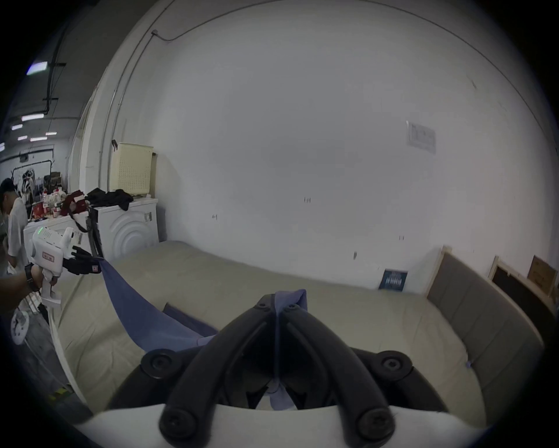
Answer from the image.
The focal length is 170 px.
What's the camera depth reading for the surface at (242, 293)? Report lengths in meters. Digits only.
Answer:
0.749
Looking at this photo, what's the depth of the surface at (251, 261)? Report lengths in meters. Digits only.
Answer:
1.117
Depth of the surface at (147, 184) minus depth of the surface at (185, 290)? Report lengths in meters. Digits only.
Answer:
0.508
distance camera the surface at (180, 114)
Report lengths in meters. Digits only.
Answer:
1.092
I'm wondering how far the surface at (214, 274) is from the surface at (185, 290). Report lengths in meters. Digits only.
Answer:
0.209
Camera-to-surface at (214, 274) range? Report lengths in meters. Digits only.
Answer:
0.871
